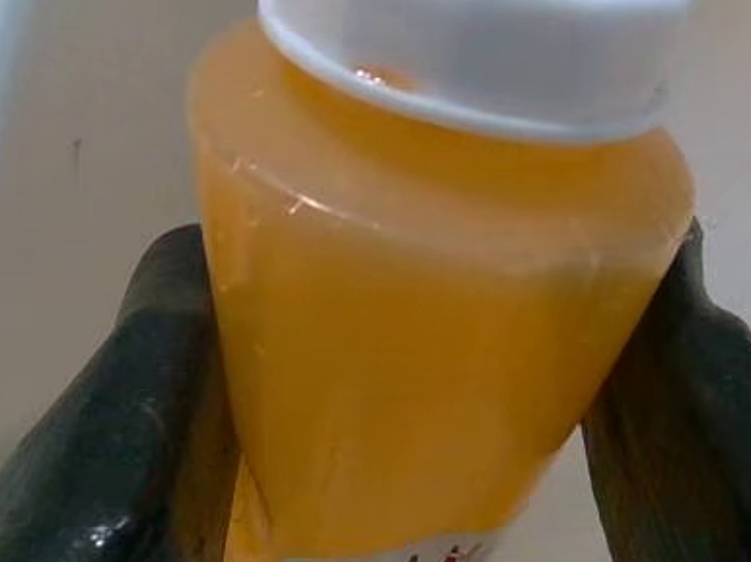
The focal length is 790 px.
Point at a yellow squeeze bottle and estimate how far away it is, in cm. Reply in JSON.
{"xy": [448, 189], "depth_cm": 5.8}
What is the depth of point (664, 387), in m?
0.068
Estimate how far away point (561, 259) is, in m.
0.060
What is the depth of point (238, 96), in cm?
6.3
